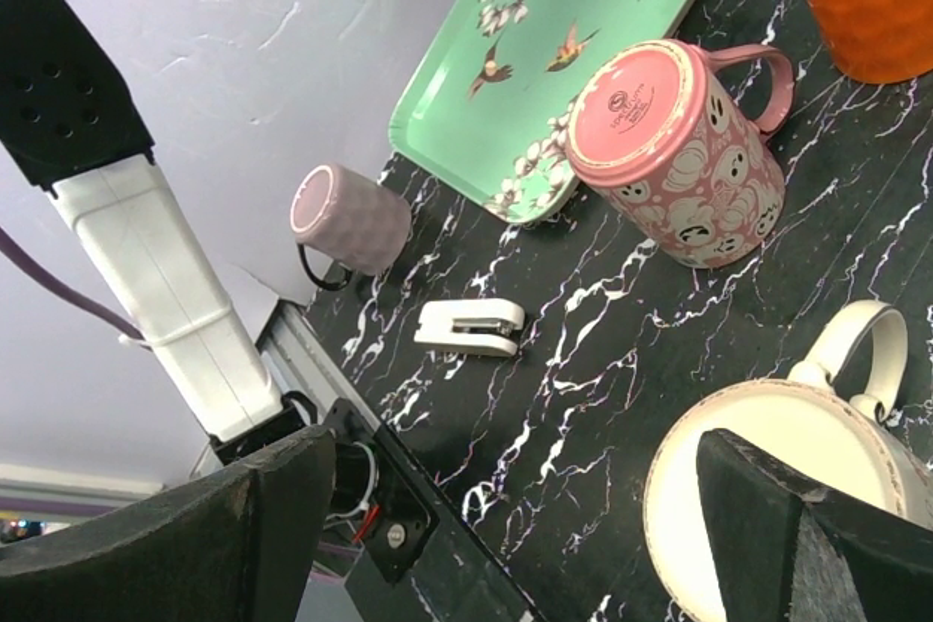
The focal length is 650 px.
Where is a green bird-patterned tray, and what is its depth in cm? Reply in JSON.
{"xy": [516, 52], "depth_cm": 60.7}
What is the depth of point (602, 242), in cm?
47.9
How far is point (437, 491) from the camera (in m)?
0.528
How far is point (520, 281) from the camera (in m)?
0.524
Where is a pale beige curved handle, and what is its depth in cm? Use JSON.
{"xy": [868, 316], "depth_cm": 26.5}
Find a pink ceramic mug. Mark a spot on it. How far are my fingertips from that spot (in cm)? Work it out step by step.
Where the fingertips would meet: at (512, 441), depth: about 14.9 cm
Pink ceramic mug: at (665, 148), depth: about 31.7 cm
Ahead = object depth - fingertip depth = 31.7 - 14.9 = 16.8 cm
Right of the fingertips: about 6.6 cm
Down from the fingertips: about -12.4 cm
Total distance = sqrt(ahead^2 + right^2 + down^2) = sqrt(16.8^2 + 6.6^2 + (-12.4)^2) = 21.9 cm
